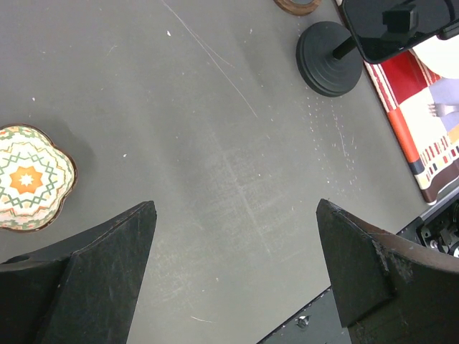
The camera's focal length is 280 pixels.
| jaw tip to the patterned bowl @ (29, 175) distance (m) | 0.243 |
